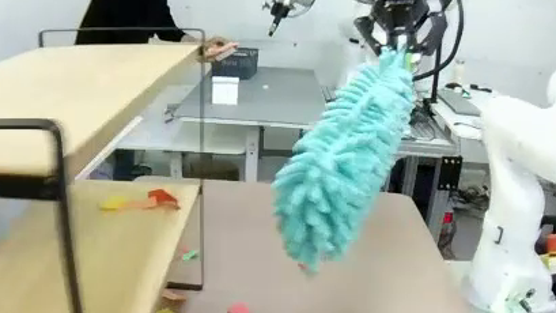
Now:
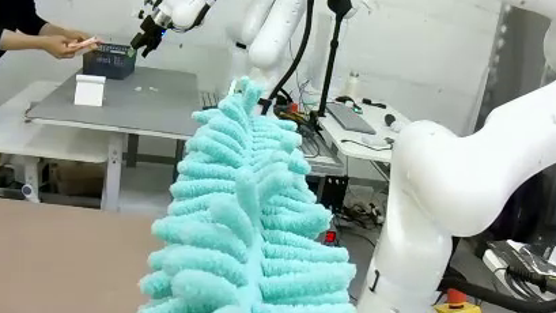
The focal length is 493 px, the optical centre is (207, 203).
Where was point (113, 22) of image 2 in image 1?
[230, 25]
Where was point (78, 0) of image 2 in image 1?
[196, 7]
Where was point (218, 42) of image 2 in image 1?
[331, 39]
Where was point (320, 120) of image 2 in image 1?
[432, 106]
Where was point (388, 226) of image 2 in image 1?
[495, 178]
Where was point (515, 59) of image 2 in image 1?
out of view
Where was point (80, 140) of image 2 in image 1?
[216, 136]
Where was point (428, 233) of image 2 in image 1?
[527, 186]
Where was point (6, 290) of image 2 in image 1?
[208, 240]
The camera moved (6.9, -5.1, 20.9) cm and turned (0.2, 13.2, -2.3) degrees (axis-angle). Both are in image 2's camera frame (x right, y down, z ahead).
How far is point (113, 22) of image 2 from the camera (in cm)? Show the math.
In image 1: (230, 25)
Lens distortion: too large to triangulate
Depth ≈ 296.1 cm
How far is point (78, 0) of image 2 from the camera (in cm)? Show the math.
In image 1: (196, 7)
Lens distortion: too large to triangulate
Depth ≈ 287.6 cm
